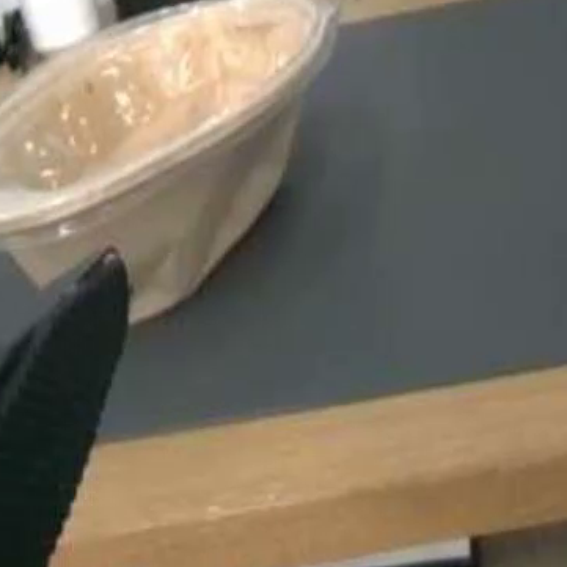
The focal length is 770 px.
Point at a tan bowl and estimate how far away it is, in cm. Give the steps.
Position in the image: (211, 74)
Opposite edges: (65, 52), (255, 219)
Span in pixels = sqrt((255 - 65)^2 + (219 - 52)^2) = 253 px
Actual span: about 12.8 cm
Depth = focal length * actual span / span in pixels = 770 * 12.8 / 253 = 39.0 cm
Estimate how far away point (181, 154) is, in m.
0.272
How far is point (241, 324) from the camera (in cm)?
30.6
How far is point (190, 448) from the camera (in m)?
0.254
